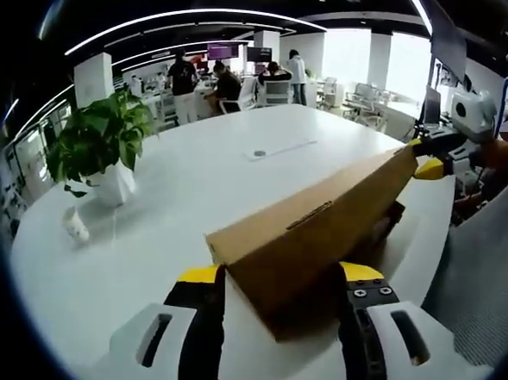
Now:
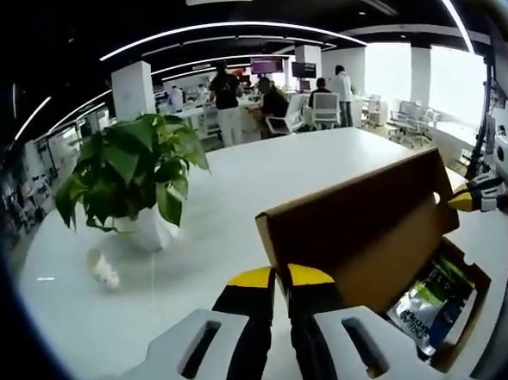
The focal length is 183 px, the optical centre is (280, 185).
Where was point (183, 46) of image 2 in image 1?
[143, 34]
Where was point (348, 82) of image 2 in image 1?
[302, 65]
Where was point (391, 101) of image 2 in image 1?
[347, 83]
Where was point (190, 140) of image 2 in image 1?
[145, 113]
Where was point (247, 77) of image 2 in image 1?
[205, 63]
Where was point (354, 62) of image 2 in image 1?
[313, 47]
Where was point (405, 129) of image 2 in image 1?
[359, 109]
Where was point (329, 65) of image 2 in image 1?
[285, 50]
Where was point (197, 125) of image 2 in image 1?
[155, 113]
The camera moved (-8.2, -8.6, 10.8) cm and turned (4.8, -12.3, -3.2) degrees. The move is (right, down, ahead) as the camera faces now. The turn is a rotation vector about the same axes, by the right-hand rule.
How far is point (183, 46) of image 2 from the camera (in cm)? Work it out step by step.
Match in image 1: (143, 34)
Lens distortion: too large to triangulate
Estimated depth ≈ 350.7 cm
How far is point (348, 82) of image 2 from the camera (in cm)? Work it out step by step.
Match in image 1: (302, 65)
Lens distortion: too large to triangulate
Estimated depth ≈ 310.8 cm
